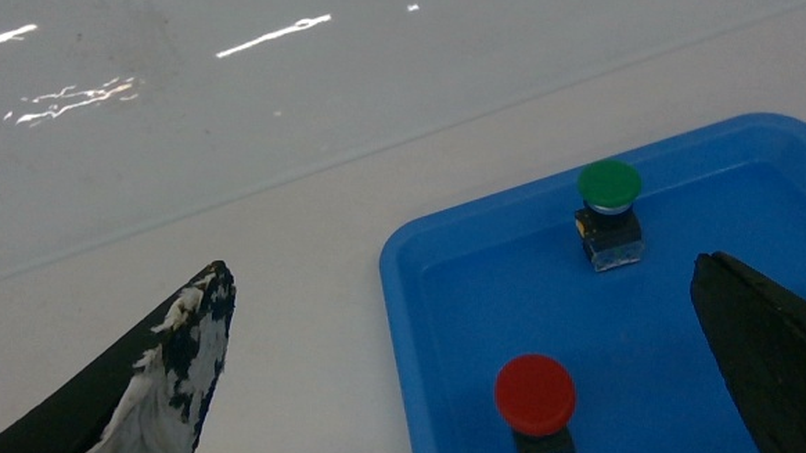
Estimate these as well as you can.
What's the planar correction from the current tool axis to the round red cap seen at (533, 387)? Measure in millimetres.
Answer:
right 49 millimetres / down 159 millimetres
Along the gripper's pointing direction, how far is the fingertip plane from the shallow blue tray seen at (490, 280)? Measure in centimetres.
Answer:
22.0 centimetres
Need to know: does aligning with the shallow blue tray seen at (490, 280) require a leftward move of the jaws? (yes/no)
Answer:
no
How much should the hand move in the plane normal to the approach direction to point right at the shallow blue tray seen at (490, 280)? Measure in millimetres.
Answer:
right 48 millimetres / down 211 millimetres
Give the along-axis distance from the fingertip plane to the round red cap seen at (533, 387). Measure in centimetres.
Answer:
9.4 centimetres
